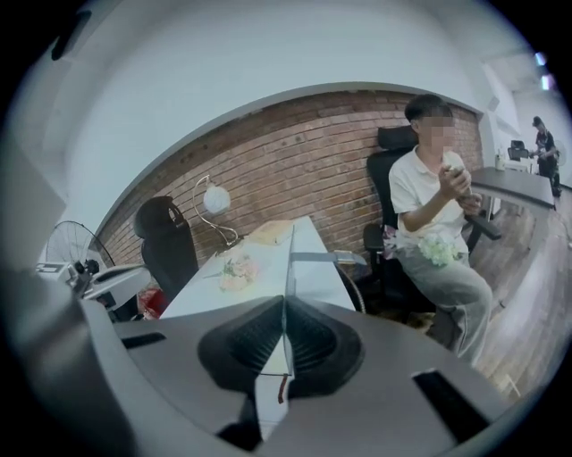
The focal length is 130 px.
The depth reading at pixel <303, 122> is 65.9 cm.
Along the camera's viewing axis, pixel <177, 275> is 50.5 cm out.
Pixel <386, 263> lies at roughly 61.6 cm from the camera.
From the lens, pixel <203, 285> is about 45.4 cm away.
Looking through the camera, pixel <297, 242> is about 54.3 cm away.
